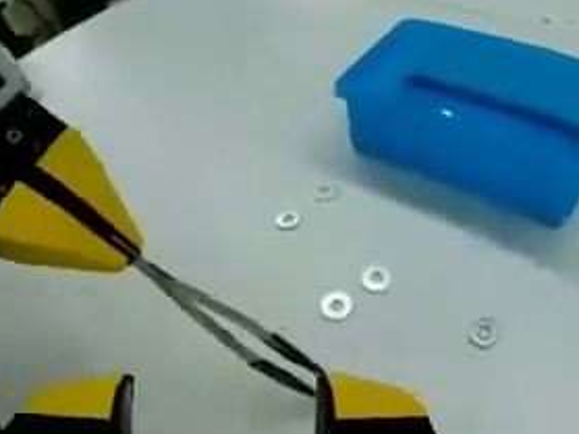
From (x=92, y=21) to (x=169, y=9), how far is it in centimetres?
16.4

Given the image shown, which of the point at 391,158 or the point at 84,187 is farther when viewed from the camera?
the point at 391,158

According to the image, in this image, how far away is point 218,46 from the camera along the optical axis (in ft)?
1.508

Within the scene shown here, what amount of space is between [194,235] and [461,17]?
0.371 m

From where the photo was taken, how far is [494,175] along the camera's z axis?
0.772 ft

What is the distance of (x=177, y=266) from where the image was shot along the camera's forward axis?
255 mm

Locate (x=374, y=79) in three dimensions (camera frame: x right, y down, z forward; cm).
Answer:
(6.2, -9.5, 29.6)

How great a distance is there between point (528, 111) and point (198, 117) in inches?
10.71

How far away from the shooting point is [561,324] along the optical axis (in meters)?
0.190

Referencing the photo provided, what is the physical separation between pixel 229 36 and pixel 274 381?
403mm

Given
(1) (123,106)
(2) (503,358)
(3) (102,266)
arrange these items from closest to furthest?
1. (3) (102,266)
2. (2) (503,358)
3. (1) (123,106)

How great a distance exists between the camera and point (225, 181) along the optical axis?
30.1 centimetres

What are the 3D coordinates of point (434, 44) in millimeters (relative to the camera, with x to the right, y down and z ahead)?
(118, -130, 313)

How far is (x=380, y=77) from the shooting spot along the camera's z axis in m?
0.303

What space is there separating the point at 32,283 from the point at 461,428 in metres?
0.269

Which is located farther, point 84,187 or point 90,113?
point 90,113

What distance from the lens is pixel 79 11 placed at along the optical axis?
204.9 cm

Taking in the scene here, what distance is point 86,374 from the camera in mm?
209

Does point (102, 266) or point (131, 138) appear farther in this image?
point (131, 138)

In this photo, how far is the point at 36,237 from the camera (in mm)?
118

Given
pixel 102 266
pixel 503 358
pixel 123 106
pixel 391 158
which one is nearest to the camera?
pixel 102 266

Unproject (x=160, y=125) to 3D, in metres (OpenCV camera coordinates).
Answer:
(-0.112, -0.079, 0.364)

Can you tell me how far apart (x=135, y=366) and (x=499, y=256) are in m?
0.203
